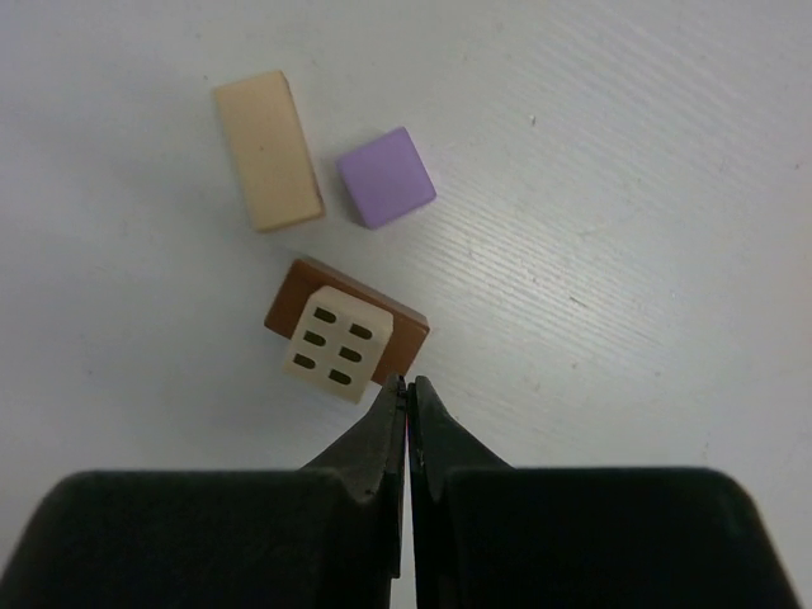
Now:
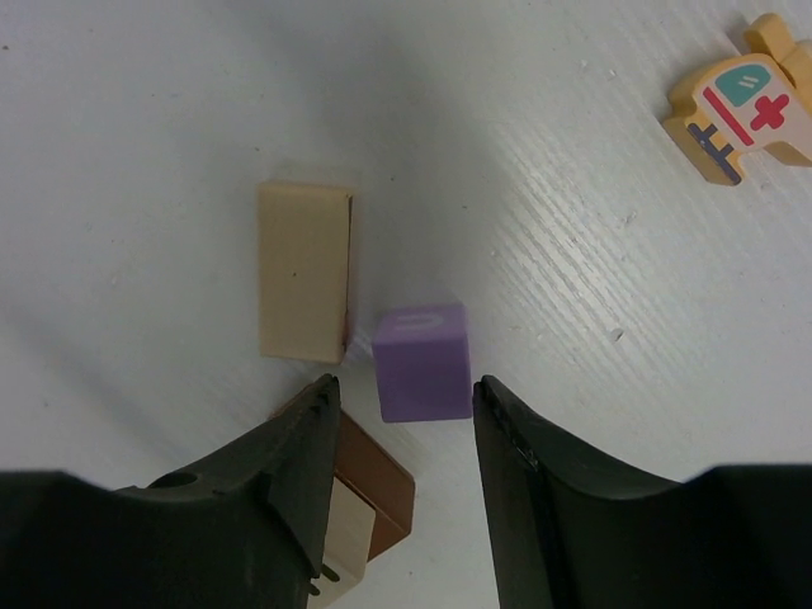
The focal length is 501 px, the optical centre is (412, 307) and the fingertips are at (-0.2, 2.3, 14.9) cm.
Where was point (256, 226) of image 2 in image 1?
[221, 120]
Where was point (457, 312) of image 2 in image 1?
[400, 132]
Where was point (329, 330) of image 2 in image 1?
[303, 186]
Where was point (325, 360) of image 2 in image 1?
[309, 215]
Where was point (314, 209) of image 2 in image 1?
[259, 90]
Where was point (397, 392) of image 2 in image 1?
[369, 196]
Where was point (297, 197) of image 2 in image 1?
[244, 85]
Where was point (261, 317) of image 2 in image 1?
[247, 195]
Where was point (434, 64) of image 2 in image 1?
out of view
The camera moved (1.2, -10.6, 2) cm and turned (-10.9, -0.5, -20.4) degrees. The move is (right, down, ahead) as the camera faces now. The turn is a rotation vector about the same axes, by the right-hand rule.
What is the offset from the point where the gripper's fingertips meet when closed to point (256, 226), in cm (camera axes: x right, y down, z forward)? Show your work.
Match in image 1: (221, 120)
Lens distortion: small
Corrected for the turn = (221, 120) rotated by (10.9, 0.5, 20.4) degrees = (309, -59)
Disparity in y = -59 − 226 = -285 px
Pixels from centre = -59 − 307 = -366 px
Depth = (focal length × move down − pixels from centre × move ahead) ÷ disparity = (501 × (-10.6) − (-366) × 2) ÷ (-285) = (-5310.6 − (-732)) ÷ (-285) = -4578.6 ÷ (-285) = 16.1 cm
Right of the camera = (x − centre x) × depth ÷ focal length = (256 − 412) × 16.1 ÷ 501 = -5.0 cm
Down from the camera = (y − centre y) × depth ÷ focal length = (226 − 307) × 16.1 ÷ 501 = -2.6 cm
From the fingertips = (right, down, depth) − fingertips = (-5.0, -2.6, 16.1) − (-0.2, 2.3, 14.9) = (-4.8, -4.9, 1.2) cm
If I closed now, would that point be between the fingertips? no
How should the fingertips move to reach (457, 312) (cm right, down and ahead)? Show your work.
Match in image 1: (400, 132)
Lens distortion: small
Corrected for the turn = (400, 132) rotated by (10.9, 0.5, 20.4) degrees = (489, 26)
Disparity in y = 26 − 312 = -286 px
Pixels from centre = 26 − 307 = -281 px
Depth = (focal length × move down − pixels from centre × move ahead) ÷ disparity = (501 × (-10.6) − (-281) × 2) ÷ (-286) = (-5310.6 − (-562)) ÷ (-286) = -4748.6 ÷ (-286) = 16.6 cm
Right of the camera = (x − centre x) × depth ÷ focal length = (457 − 412) × 16.6 ÷ 501 = 1.5 cm
Down from the camera = (y − centre y) × depth ÷ focal length = (312 − 307) × 16.6 ÷ 501 = 0.2 cm
From the fingertips = (right, down, depth) − fingertips = (1.5, 0.2, 16.6) − (-0.2, 2.3, 14.9) = (1.7, -2.1, 1.7) cm
If I closed now, would that point be between the fingertips? no
